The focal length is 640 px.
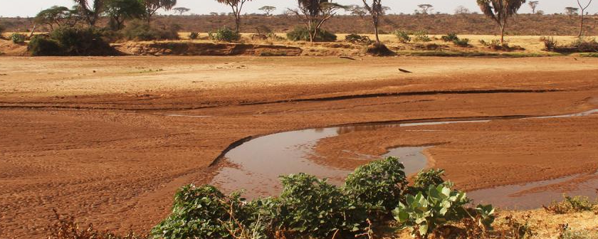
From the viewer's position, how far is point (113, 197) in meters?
9.90

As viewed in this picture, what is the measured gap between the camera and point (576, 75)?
2717 centimetres

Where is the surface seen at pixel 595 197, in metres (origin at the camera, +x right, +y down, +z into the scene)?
(4.54, 1.19, 9.45)

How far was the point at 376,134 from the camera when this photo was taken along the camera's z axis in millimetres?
15150

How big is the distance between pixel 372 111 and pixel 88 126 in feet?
25.3

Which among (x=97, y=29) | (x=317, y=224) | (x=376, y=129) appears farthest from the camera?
(x=97, y=29)

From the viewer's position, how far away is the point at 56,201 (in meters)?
9.68

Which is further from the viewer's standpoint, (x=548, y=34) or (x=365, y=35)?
(x=548, y=34)

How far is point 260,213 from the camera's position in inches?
297

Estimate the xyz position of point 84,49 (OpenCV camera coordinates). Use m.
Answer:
(-12.50, -4.09, 38.91)

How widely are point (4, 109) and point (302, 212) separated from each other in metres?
14.2

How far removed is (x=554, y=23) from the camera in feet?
252

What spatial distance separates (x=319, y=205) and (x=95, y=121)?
10.7 metres

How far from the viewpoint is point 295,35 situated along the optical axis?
4731 centimetres

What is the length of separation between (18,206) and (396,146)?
743 cm

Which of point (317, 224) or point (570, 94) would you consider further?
point (570, 94)

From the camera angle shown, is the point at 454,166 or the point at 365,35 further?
the point at 365,35

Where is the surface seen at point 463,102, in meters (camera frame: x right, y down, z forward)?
(5.25, -0.54, 20.08)

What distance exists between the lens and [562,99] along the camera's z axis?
824 inches

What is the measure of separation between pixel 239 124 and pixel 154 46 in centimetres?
2466

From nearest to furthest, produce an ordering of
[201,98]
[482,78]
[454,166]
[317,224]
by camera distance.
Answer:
[317,224]
[454,166]
[201,98]
[482,78]

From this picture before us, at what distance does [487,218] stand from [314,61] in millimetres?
27735

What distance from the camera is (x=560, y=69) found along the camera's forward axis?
98.6 feet
